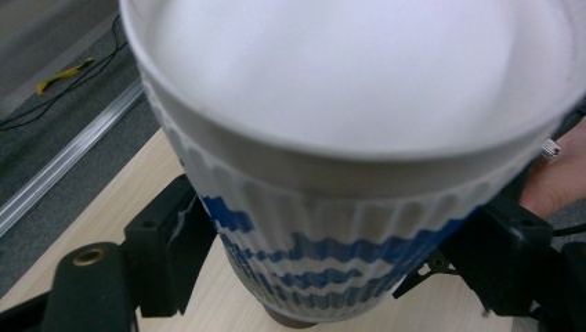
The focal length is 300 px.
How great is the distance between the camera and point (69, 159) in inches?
45.67

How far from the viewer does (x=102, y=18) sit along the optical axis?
1.537 m

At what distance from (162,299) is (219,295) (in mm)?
365

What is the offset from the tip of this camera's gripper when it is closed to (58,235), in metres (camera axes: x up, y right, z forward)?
(-0.230, -0.811, 0.902)

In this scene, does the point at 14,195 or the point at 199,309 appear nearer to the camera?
the point at 199,309

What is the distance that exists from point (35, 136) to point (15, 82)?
304mm

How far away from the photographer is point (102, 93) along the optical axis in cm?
133.5

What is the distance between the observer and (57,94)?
52.27 inches

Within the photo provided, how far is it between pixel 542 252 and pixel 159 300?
8.3 centimetres

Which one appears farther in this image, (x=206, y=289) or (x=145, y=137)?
(x=145, y=137)

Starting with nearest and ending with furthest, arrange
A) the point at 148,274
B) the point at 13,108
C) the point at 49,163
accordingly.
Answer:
the point at 148,274, the point at 49,163, the point at 13,108

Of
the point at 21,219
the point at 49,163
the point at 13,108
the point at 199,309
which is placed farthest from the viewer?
the point at 13,108

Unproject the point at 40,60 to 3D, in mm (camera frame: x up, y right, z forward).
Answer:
(485, -1155, 1361)

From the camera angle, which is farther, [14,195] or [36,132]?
[36,132]

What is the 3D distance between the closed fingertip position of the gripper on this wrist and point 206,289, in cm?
35.4

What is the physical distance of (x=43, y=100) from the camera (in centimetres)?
131.3

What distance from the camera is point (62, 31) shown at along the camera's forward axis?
139.3 cm

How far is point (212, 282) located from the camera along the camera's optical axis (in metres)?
0.407

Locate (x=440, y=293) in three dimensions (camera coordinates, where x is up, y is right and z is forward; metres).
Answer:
(-0.173, 0.200, 0.405)

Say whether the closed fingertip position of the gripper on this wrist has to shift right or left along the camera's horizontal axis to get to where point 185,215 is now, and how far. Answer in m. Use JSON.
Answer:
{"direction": "left", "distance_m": 0.037}

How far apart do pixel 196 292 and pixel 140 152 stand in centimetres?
25.0

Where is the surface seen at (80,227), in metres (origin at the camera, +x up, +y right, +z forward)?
(-0.090, -0.314, 0.439)

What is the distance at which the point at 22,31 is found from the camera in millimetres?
1259

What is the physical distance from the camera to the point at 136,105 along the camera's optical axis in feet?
4.261

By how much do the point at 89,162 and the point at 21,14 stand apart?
2.284 ft

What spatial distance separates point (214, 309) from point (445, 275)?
0.320 m

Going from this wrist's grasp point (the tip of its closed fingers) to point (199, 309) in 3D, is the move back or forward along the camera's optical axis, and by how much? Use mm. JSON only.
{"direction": "forward", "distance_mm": 278}
